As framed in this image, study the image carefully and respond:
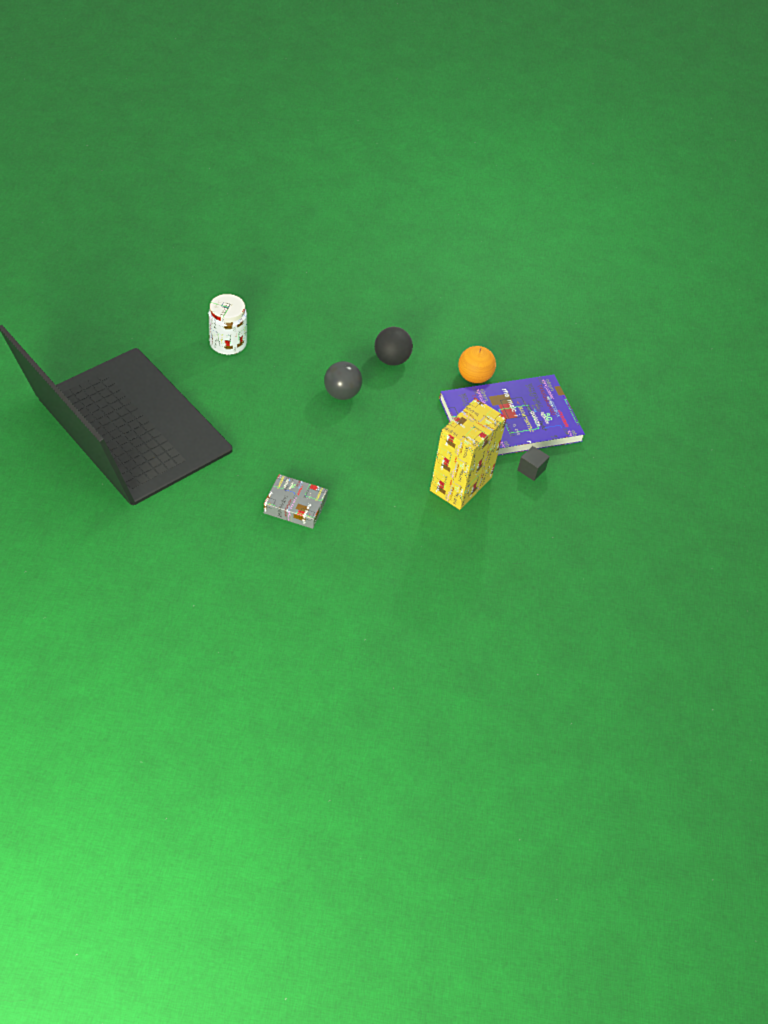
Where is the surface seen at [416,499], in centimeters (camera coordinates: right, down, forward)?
(5.7, -2.2, 204.8)

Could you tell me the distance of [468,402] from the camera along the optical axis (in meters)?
2.18

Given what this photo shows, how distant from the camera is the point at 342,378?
83.64 inches

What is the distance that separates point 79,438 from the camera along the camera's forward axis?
1.98 meters

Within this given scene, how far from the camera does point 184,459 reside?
2.04m

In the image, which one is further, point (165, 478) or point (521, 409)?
point (521, 409)

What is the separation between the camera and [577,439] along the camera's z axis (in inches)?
85.13

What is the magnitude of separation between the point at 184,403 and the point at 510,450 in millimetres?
601

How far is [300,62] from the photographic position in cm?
287.0

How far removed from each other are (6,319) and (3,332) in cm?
31.8

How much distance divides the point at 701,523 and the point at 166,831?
1065mm

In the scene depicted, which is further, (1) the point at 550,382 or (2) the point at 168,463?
(1) the point at 550,382

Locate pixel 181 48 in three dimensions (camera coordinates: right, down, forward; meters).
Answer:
(-0.498, -1.139, 2.860)

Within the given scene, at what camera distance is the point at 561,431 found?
215.3 cm

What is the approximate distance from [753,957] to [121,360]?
1.46m

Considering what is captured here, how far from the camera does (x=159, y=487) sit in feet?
6.55

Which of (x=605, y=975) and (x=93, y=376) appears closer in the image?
(x=605, y=975)
